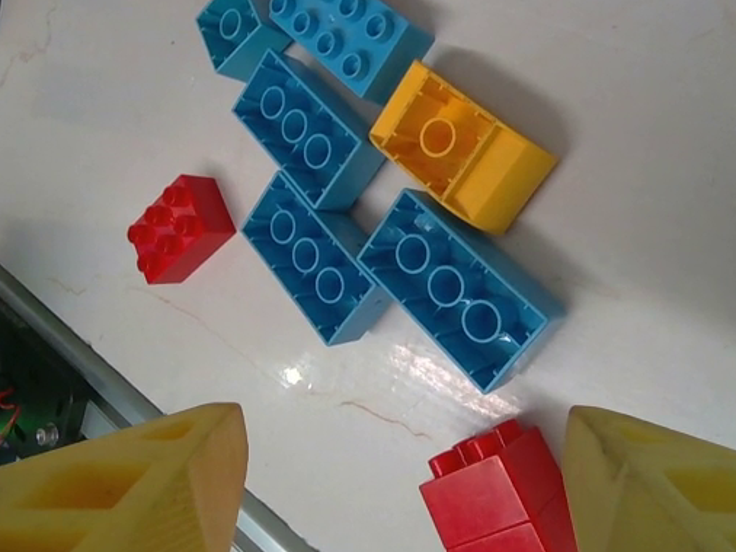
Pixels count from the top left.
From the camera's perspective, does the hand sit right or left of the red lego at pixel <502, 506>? Left.
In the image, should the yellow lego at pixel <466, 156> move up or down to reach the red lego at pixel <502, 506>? Down.
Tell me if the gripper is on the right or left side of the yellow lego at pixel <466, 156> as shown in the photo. Left.
